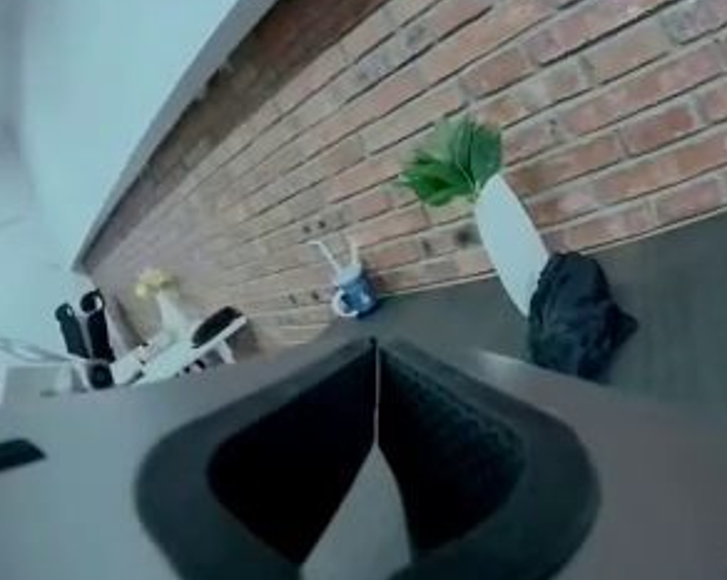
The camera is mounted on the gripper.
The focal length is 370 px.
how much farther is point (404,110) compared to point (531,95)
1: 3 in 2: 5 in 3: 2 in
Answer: 2
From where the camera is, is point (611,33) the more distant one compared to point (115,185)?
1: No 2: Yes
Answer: 1
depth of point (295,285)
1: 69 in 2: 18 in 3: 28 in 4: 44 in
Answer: 4
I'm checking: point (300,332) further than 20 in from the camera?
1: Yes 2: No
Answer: 1
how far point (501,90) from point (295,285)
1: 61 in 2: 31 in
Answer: 2
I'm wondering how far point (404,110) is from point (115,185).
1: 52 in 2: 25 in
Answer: 1
